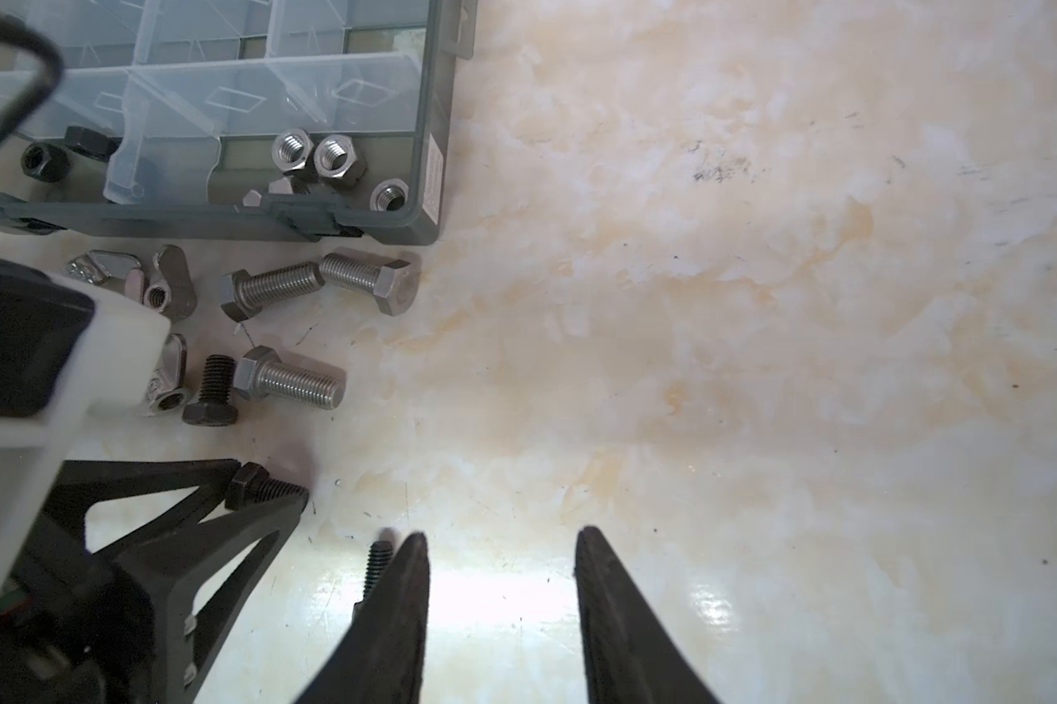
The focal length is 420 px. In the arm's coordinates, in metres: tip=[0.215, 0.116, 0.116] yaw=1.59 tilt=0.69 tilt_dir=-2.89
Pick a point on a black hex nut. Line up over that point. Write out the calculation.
Black hex nut: pixel (45, 164)
Going straight down, the gripper lands at: (550, 484)
Error right in the picture: about -0.316 m
Error up in the picture: about 0.175 m
Picture right, in the arm's axes = (cos(yaw), sin(yaw)) = (cos(1.59), sin(1.59)) = (-0.019, 1.000)
Picture up, in the arm's axes = (-sin(yaw), cos(yaw)) = (-1.000, -0.019)
Move = error right * picture right + error up * picture up = -0.316 * (-0.019, 1.000) + 0.175 * (-1.000, -0.019) = (-0.169, -0.319) m
Target = tip + move = (0.215, 0.116) + (-0.169, -0.319) = (0.046, -0.203) m
Length of the move = sqrt((-0.169)^2 + (-0.319)^2) = 0.361 m
Lined up before the move (within 0.02 m)? 0.361 >= 0.02, so no
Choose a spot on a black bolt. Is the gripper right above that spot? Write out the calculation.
Black bolt: pixel (210, 411)
Going straight down, the gripper lands at: (550, 484)
Error right in the picture: about -0.174 m
Error up in the picture: about 0.031 m
Picture right, in the arm's axes = (cos(yaw), sin(yaw)) = (cos(1.59), sin(1.59)) = (-0.019, 1.000)
Picture up, in the arm's axes = (-sin(yaw), cos(yaw)) = (-1.000, -0.019)
Move = error right * picture right + error up * picture up = -0.174 * (-0.019, 1.000) + 0.031 * (-1.000, -0.019) = (-0.028, -0.175) m
Target = tip + move = (0.215, 0.116) + (-0.028, -0.175) = (0.187, -0.059) m
Length of the move = sqrt((-0.028)^2 + (-0.175)^2) = 0.177 m
Lined up (within 0.02 m)? 0.177 >= 0.02, so no
